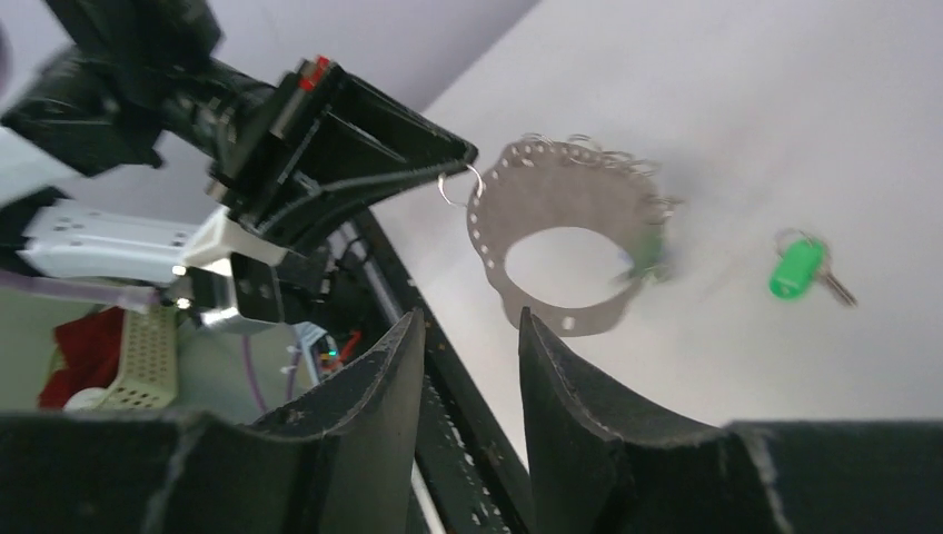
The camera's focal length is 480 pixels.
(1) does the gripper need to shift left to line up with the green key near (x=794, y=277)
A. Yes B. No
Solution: B
